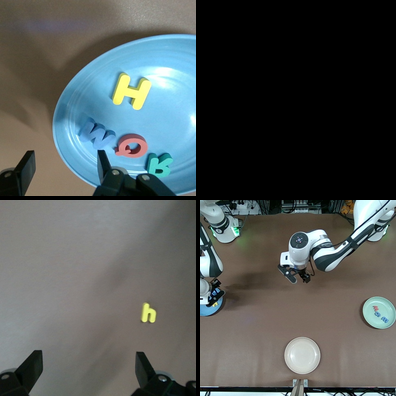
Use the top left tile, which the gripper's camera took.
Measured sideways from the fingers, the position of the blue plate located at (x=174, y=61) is 10cm right.
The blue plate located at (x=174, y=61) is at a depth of 14cm.
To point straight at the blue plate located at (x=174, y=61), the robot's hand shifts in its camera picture up.
